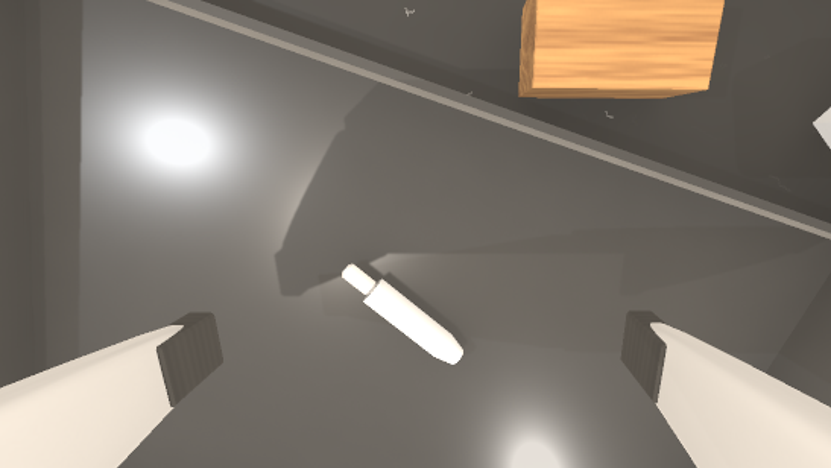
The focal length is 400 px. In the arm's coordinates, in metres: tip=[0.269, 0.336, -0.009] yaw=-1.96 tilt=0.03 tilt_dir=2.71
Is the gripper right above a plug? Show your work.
Plug: at (404, 315)
Spot straight below the gripper: (431, 292)
Error right in the image ≈ -0.008 m
Error up in the image ≈ -0.004 m
Image right, in the arm's axes = (cos(yaw), sin(yaw)) = (cos(-1.96), sin(-1.96)) = (-0.379, -0.925)
Image up, in the arm's axes = (-sin(yaw), cos(yaw)) = (0.925, -0.379)
Move = error right × image right + error up × image up = -0.008 × (-0.379, -0.925) + (-0.004) × (0.925, -0.379) = (-0.001, 0.009) m
Goal = tip + move = (0.269, 0.336) + (-0.001, 0.009) = (0.268, 0.345) m
Distance to move = √((-0.001)² + 0.009²) = 0.009 m
Lined up (within 0.02 m)? 0.009 < 0.02, so yes
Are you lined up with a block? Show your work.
Block: at (617, 47)
Spot straight below the gripper: (431, 292)
Error right in the image ≈ 0.047 m
Error up in the image ≈ 0.071 m
Image right, in the arm's axes = (cos(yaw), sin(yaw)) = (cos(-1.96), sin(-1.96)) = (-0.379, -0.925)
Image up, in the arm's axes = (-sin(yaw), cos(yaw)) = (0.925, -0.379)
Move = error right × image right + error up × image up = 0.047 × (-0.379, -0.925) + 0.071 × (0.925, -0.379) = (0.048, -0.070) m
Goal = tip + move = (0.269, 0.336) + (0.048, -0.070) = (0.317, 0.266) m
Distance to move = √(0.048² + (-0.070)²) = 0.085 m
Lined up (within 0.02 m)? 0.085 ≥ 0.02, so no
